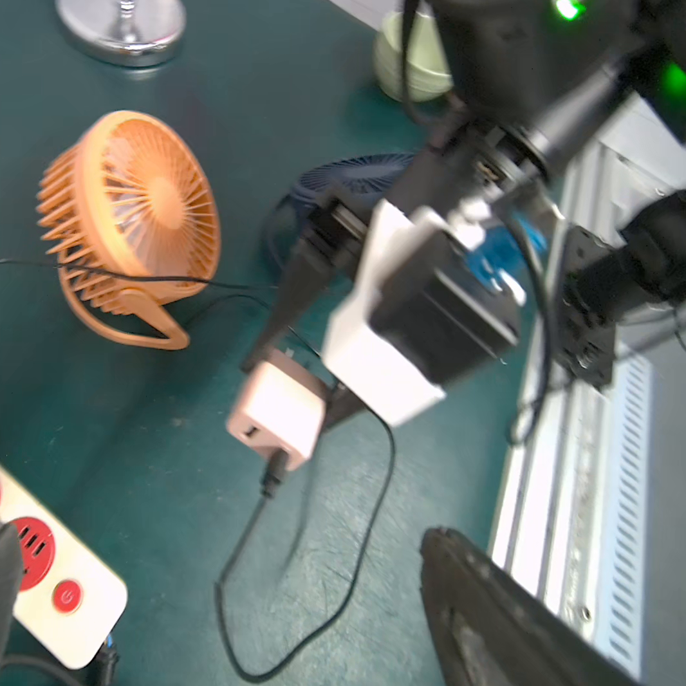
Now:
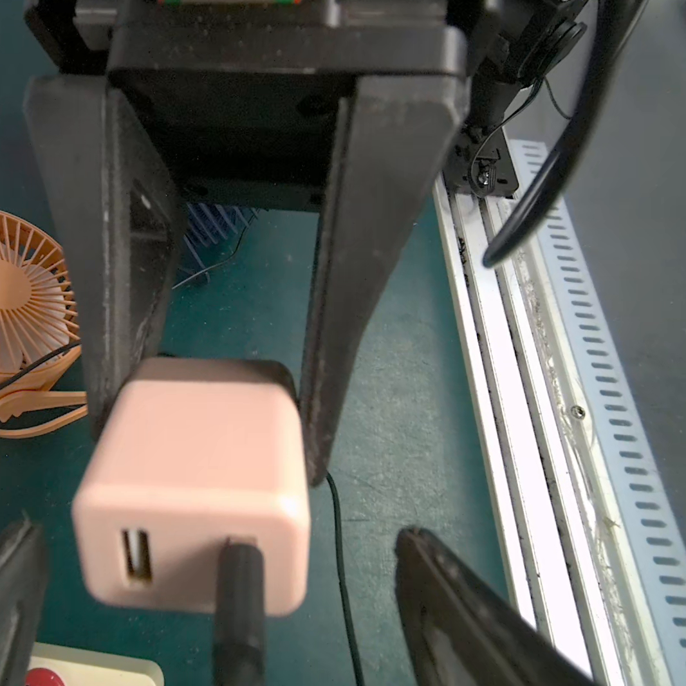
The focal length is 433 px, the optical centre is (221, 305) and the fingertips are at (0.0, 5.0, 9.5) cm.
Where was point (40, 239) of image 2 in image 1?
[202, 189]
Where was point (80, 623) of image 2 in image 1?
[80, 510]
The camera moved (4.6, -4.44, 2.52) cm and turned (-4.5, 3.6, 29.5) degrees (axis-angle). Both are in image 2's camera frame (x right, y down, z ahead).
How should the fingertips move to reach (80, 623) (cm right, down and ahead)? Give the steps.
Match in image 1: (80, 510)
Lens distortion: small, but non-square pixels can throw off triangulation
Depth by eye ≈ 27.1 cm
Right of the camera ≈ -8.8 cm
Down from the camera ≈ 18.7 cm
Offset = (right, down, depth) − fingertips = (-8.8, 18.7, 27.1) − (0.0, 5.0, 9.5) = (-8.8, 13.7, 17.6) cm
Would closing now pinch that exact spot? no
